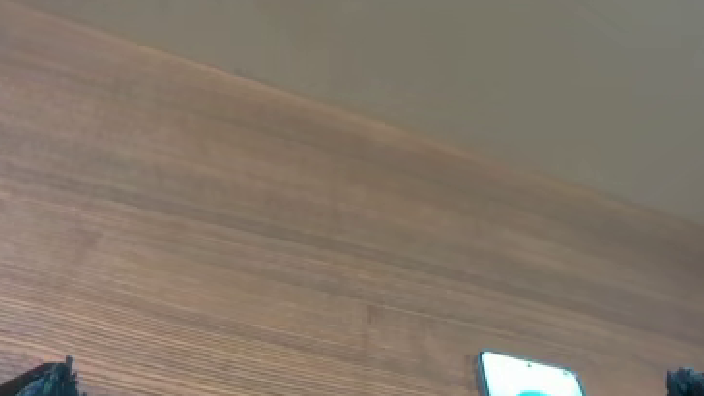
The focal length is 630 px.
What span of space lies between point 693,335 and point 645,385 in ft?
0.364

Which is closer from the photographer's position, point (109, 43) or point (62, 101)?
point (62, 101)

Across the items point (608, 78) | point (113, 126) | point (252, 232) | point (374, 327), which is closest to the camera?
point (374, 327)

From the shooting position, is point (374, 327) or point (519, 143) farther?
point (519, 143)

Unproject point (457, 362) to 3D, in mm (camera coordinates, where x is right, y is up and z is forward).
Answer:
(64, -100, 380)

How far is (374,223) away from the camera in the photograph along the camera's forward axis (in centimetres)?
47.7

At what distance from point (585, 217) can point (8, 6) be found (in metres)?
0.570

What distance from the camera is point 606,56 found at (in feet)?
1.978

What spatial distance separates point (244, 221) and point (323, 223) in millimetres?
60

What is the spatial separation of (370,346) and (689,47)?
46.3 centimetres

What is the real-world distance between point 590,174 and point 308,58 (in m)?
0.330

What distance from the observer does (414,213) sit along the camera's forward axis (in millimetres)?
509

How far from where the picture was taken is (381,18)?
58.2 cm

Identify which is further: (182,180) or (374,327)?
(182,180)

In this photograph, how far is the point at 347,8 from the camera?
0.576 meters

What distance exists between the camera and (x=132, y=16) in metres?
0.580

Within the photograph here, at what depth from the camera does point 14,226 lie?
350 mm

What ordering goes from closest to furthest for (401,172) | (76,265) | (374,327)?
(76,265), (374,327), (401,172)

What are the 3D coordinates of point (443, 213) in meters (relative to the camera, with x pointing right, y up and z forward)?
(0.078, -0.013, 0.525)

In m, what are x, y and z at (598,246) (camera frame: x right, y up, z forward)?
(0.230, -0.045, 0.574)

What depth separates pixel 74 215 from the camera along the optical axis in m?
0.373

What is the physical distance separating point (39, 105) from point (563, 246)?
435mm

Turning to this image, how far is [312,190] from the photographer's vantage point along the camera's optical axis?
19.19 inches
